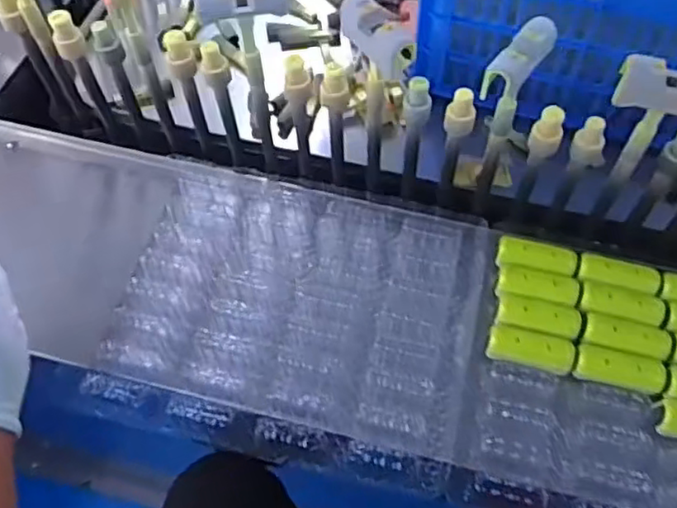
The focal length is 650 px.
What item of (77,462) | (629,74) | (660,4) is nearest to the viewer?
(629,74)

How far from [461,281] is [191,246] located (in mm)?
285

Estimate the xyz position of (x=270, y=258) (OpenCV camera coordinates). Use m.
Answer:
(-0.071, 0.004, 0.689)

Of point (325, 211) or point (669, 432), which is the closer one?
point (669, 432)

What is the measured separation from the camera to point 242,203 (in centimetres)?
71.8

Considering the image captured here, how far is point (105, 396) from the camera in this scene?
0.599 metres

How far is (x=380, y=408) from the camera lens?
0.601 m

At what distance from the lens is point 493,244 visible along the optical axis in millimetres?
676

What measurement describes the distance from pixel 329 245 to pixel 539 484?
306 millimetres

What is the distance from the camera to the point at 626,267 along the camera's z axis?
0.636 meters

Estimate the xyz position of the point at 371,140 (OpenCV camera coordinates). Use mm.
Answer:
(34, -115, 649)

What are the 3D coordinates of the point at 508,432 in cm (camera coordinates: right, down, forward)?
(15.4, 15.9, 58.8)

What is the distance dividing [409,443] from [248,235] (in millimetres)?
270

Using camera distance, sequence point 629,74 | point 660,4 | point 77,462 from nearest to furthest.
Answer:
1. point 629,74
2. point 660,4
3. point 77,462

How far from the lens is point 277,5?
1.734ft

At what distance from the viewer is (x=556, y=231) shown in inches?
26.54

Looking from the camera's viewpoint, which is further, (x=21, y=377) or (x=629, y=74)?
(x=21, y=377)

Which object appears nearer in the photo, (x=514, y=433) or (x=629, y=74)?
(x=629, y=74)

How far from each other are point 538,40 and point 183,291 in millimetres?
416

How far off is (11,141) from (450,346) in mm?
566

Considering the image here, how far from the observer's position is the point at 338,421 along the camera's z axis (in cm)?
60.4

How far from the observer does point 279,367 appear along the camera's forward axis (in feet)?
2.055

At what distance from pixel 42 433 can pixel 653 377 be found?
51.86 inches
